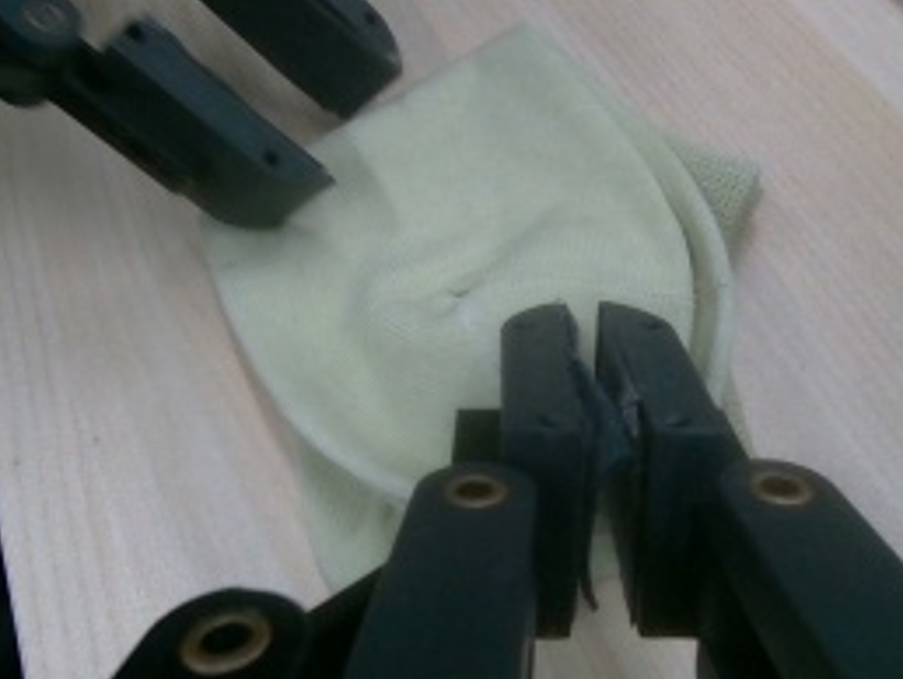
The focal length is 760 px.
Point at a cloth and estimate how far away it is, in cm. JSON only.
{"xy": [519, 201], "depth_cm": 13.0}
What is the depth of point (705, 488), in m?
0.072
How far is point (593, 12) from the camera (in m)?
0.175
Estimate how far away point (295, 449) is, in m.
0.139
